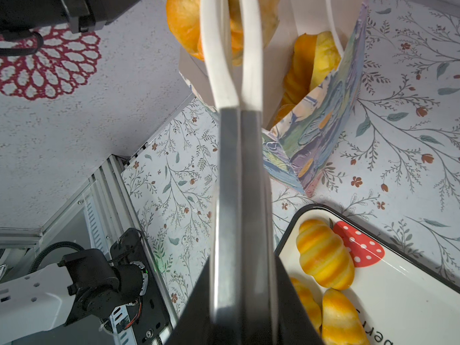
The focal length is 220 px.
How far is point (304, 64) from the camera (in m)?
0.315
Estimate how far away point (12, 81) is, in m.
0.397
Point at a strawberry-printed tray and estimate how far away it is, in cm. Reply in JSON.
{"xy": [413, 308], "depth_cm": 28.5}
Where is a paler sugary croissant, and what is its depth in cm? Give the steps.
Location: (325, 257)
Opposite edges: (301, 267), (343, 245)
Size in the image = sqrt((343 - 301)^2 + (267 - 245)^2) = 47 px
True size: about 6.5 cm
Depth = focal length * true size / size in the image = 220 * 6.5 / 47 = 30.4 cm
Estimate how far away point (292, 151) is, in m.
0.194
